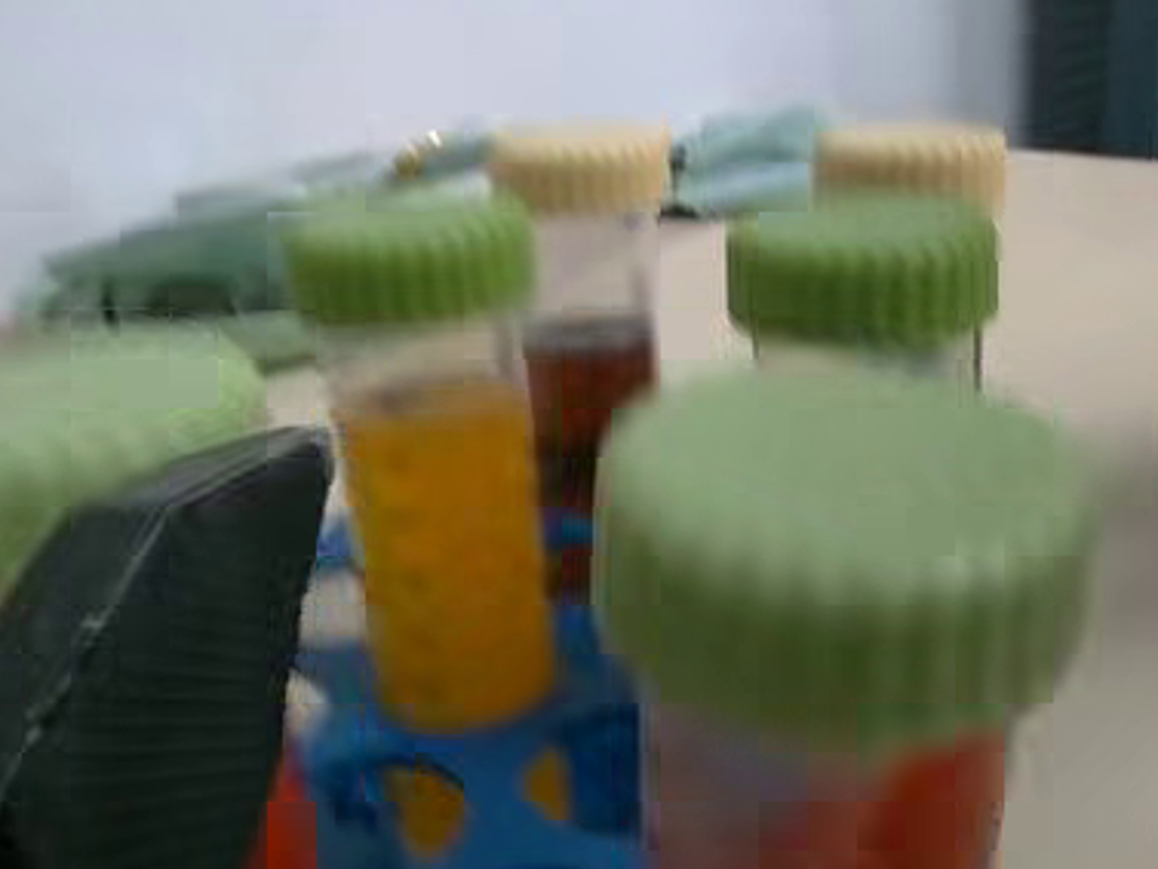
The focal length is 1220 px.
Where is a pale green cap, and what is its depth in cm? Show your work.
Location: (840, 560)
Edge pixels: (596, 529), (1084, 590)
Span in pixels = sqrt((1084 - 596)**2 + (590 - 529)**2) = 492 px
True span ~ 3.5 cm
Distance from the camera = focal length * true span / span in pixels = 1220 * 3.5 / 492 = 8.7 cm
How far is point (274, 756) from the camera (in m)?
0.09
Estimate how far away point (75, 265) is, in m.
0.51
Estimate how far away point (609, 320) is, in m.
0.24
